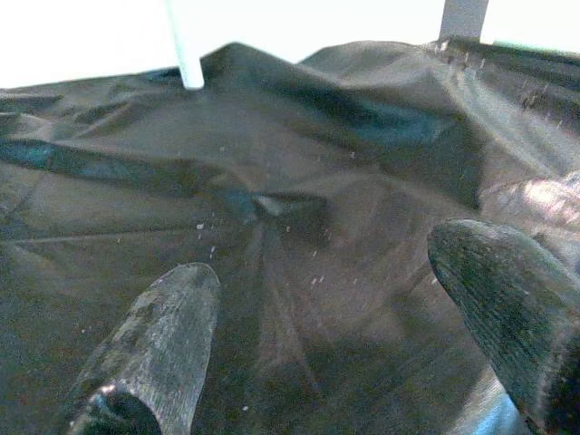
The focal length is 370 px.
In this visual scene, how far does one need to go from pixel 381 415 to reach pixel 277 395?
3.4 cm

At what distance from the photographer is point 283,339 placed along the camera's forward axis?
141 millimetres

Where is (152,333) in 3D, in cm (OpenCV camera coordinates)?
(-2.5, 2.2, 6.6)

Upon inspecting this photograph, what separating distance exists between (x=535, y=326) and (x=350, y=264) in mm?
103

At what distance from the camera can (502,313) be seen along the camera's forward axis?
70 mm

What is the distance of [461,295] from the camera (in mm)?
83

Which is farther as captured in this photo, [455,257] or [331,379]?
[331,379]

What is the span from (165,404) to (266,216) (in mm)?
136

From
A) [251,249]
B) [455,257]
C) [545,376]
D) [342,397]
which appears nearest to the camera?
[545,376]

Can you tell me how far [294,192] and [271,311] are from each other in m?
0.069

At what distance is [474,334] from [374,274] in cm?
7.9

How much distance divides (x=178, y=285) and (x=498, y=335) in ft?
0.217

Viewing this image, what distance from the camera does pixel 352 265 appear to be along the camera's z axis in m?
0.164

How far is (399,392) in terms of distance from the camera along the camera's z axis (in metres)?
0.122

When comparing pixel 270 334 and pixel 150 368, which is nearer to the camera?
pixel 150 368

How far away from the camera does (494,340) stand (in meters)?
0.072

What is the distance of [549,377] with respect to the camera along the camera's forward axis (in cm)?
6.0

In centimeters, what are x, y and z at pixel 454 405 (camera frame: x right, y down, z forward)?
(5.3, 6.2, 11.7)

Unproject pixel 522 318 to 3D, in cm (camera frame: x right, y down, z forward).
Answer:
(4.1, 1.9, 6.5)

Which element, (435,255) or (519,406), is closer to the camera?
(519,406)

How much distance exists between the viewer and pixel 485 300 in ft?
0.244

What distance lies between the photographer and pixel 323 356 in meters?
0.134

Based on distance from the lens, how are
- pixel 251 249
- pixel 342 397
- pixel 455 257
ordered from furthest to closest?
pixel 251 249 → pixel 342 397 → pixel 455 257
